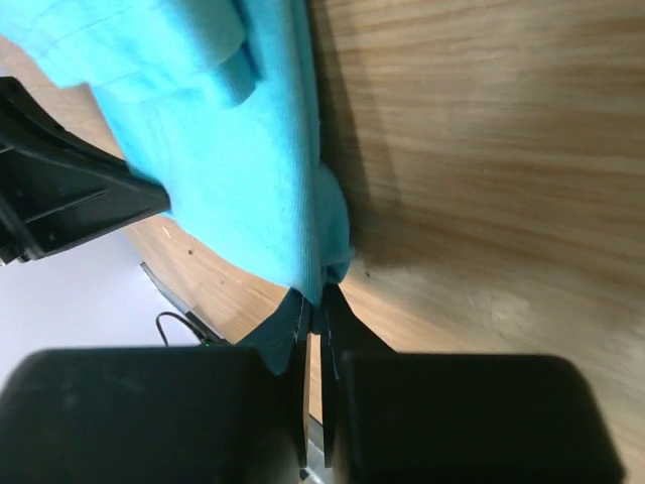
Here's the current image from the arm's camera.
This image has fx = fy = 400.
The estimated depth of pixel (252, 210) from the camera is 15.1 centimeters.
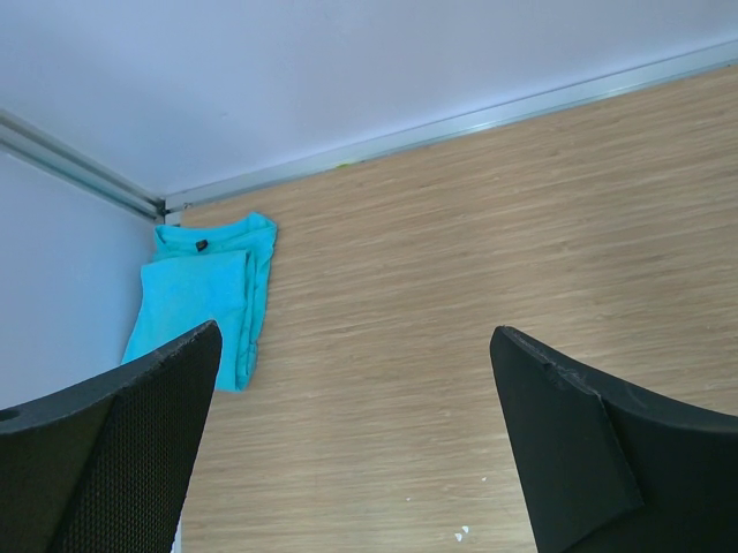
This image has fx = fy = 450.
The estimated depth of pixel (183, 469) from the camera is 11.7 centimeters.
